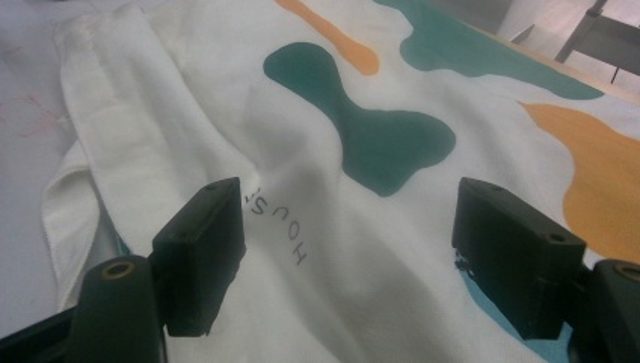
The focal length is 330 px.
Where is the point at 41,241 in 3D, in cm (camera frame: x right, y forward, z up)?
(-13.8, 16.2, -3.0)

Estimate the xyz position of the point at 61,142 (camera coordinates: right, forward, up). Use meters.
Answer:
(-0.164, 0.206, 0.024)

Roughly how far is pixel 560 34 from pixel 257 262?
8.701 ft

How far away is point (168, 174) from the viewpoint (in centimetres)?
16.9

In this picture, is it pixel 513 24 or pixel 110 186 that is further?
pixel 513 24

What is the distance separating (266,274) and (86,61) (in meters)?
0.158

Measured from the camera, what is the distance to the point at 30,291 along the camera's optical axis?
0.479 feet

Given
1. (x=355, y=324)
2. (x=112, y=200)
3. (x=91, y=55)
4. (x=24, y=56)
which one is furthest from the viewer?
(x=24, y=56)

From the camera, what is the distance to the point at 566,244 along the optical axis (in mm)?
64

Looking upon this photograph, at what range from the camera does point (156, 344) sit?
47 millimetres

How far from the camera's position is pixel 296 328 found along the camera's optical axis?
0.432ft

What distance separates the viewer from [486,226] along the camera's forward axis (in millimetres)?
82

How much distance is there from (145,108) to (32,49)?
18.6 centimetres

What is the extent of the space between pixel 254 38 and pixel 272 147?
0.270ft

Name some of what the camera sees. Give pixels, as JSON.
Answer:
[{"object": "cloth", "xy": [355, 227]}]

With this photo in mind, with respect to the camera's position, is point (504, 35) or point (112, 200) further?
point (504, 35)

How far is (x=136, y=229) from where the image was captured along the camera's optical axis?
0.147 m

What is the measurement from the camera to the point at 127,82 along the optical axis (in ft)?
0.585
